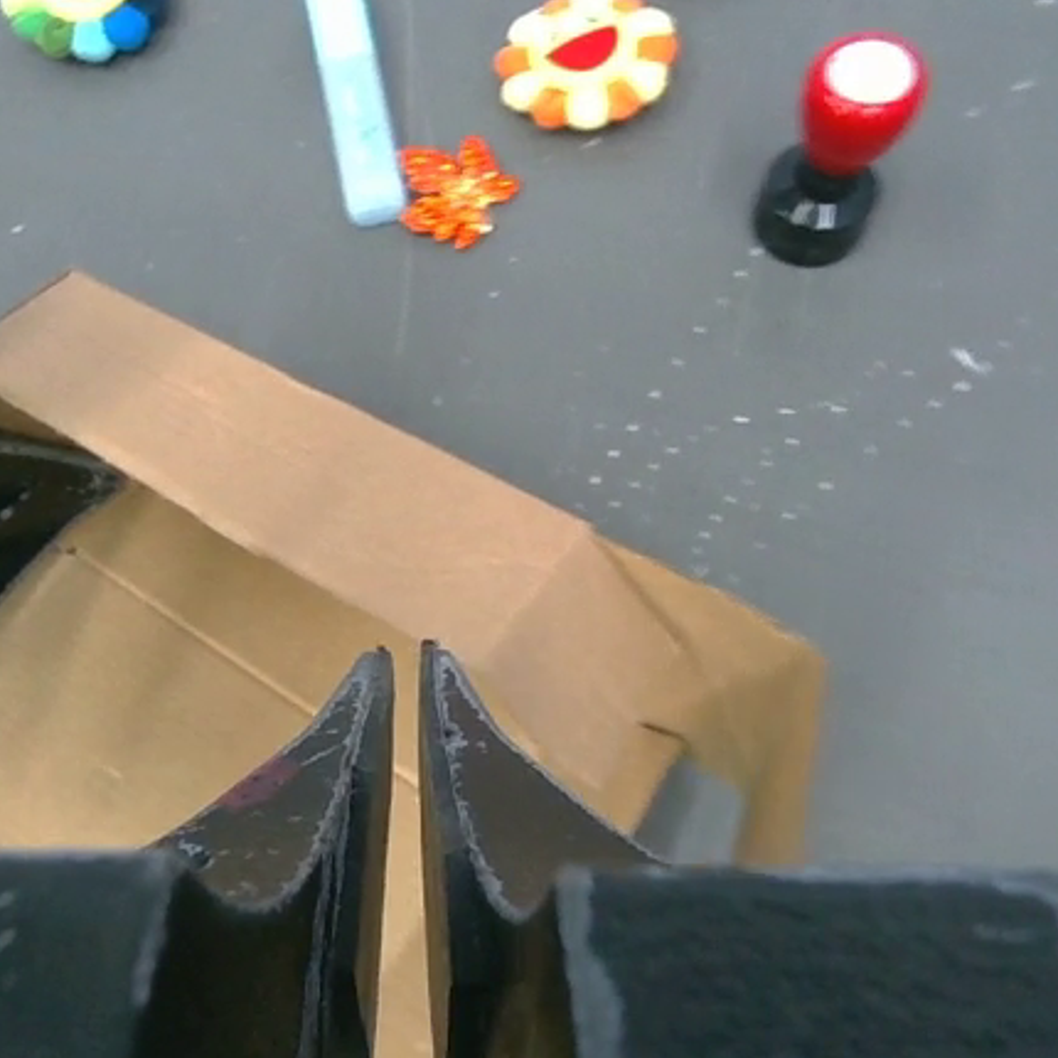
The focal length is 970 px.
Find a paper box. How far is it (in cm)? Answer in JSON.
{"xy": [286, 535], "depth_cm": 21.5}
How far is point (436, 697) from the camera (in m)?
0.120
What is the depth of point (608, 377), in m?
0.348
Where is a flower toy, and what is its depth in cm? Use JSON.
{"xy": [586, 60], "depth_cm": 36.6}
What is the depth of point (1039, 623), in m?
0.306
